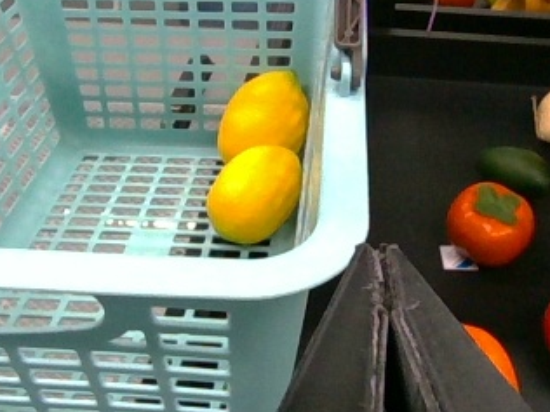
<question>To pick up the bright yellow oval lemon at (253, 193), how wide is it across in mm?</question>
<answer>Side to side, the width of the bright yellow oval lemon at (253, 193) is about 78 millimetres.</answer>
<question>between the light blue basket at (75, 58) and the bright yellow oval lemon at (253, 193) which is further from camera</question>
<answer>Of the light blue basket at (75, 58) and the bright yellow oval lemon at (253, 193), the one sitting further away is the light blue basket.</answer>
